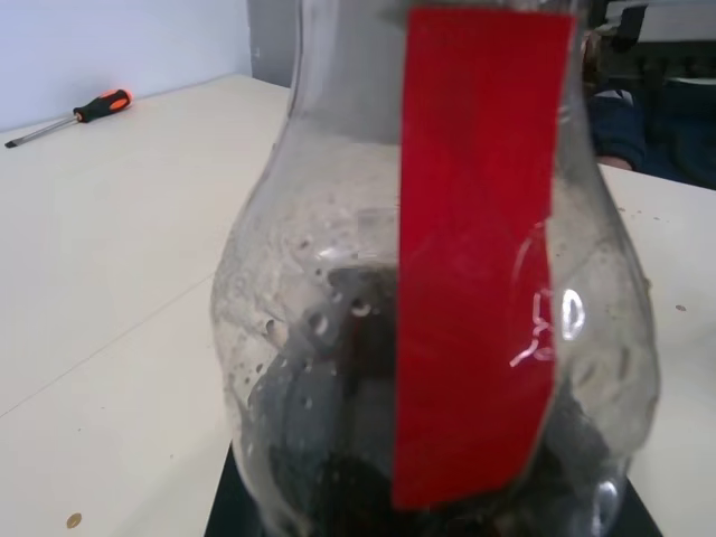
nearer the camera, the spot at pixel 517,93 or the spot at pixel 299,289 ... spot at pixel 517,93
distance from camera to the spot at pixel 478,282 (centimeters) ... 9.7
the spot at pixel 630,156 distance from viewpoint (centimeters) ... 81.9
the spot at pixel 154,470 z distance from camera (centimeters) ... 21.1
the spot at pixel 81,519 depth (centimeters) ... 19.2
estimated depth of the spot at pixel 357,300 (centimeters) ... 11.5
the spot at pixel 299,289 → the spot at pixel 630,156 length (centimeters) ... 88.5
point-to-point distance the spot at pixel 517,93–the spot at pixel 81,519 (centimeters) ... 23.5
